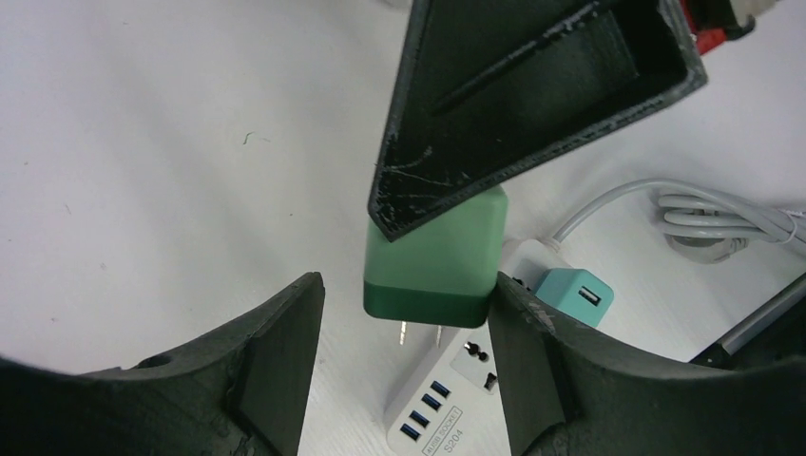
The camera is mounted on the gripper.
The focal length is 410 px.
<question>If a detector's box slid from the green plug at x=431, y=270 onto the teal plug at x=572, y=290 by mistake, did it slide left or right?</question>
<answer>Right.</answer>
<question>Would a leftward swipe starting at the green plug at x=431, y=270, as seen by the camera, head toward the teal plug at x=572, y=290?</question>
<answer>No.</answer>
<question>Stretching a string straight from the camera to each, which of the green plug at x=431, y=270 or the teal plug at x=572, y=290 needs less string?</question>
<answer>The green plug.</answer>
